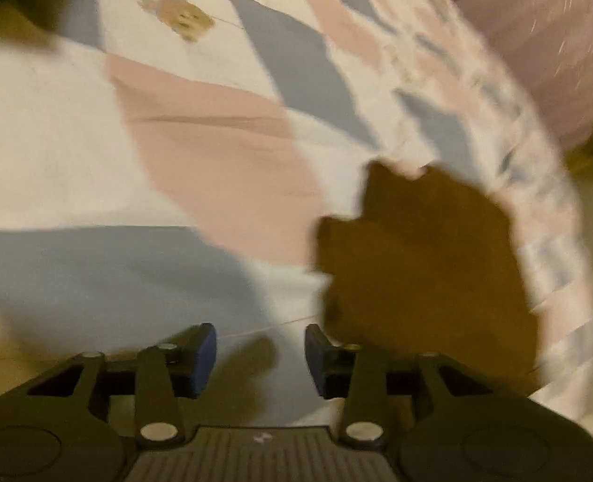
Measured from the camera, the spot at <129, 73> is 18.0cm away.
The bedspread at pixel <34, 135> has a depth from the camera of 13.0cm.
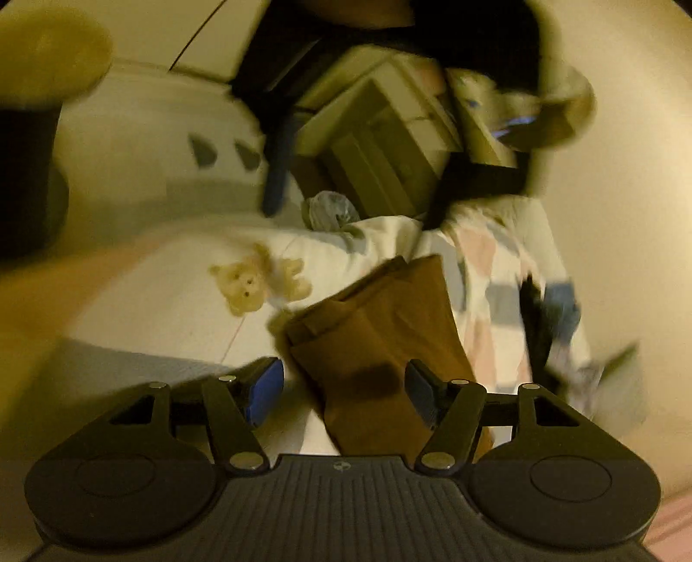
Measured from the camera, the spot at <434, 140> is 100.7cm away.
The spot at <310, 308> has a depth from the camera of 20.5cm.
